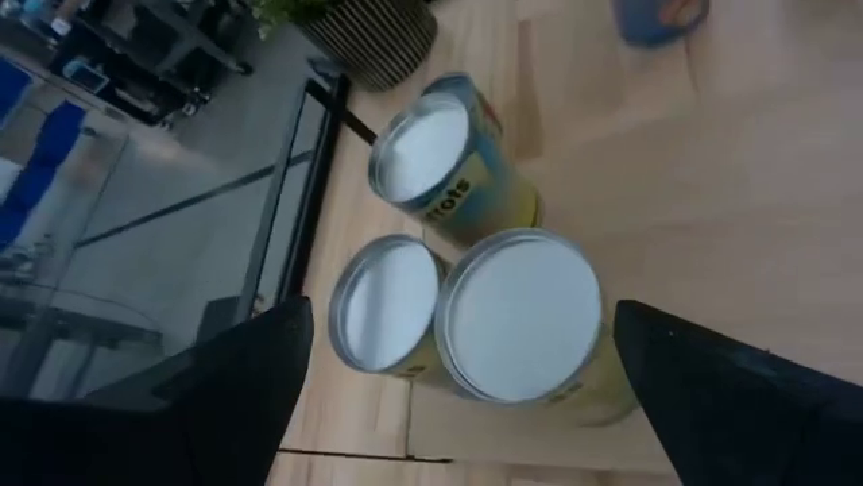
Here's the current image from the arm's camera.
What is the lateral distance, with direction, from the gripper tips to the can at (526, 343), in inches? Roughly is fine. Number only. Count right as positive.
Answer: +1
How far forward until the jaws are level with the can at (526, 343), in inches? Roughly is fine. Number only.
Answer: 2
